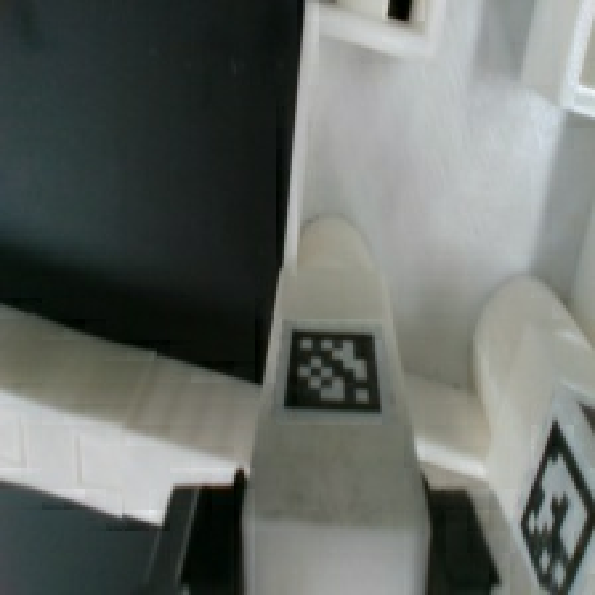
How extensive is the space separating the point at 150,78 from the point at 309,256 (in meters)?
0.065

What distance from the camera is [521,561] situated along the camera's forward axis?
0.363 ft

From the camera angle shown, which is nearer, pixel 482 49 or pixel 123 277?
pixel 482 49

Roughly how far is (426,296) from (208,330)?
82 mm

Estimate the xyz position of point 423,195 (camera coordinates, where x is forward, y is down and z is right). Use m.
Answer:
(0.143, -0.019, 0.042)

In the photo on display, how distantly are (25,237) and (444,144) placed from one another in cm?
15.4

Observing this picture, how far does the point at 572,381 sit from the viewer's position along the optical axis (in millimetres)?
109

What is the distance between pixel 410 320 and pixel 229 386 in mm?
68

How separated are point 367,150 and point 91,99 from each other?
3.76 inches

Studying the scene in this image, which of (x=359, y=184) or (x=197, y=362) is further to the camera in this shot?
(x=197, y=362)

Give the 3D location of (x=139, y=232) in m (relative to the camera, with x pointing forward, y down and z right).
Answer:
(0.156, -0.013, -0.060)

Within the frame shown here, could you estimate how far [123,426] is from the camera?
5.50 inches

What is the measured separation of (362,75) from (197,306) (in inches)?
3.05

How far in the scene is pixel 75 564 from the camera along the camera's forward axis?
0.639 feet

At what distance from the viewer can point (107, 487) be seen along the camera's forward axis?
0.144 meters

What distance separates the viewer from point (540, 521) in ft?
0.349

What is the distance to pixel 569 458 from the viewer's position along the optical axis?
99mm

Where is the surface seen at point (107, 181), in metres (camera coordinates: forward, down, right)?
(0.152, -0.022, -0.070)

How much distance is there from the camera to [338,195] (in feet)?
0.476

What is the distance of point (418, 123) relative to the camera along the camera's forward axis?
0.453ft
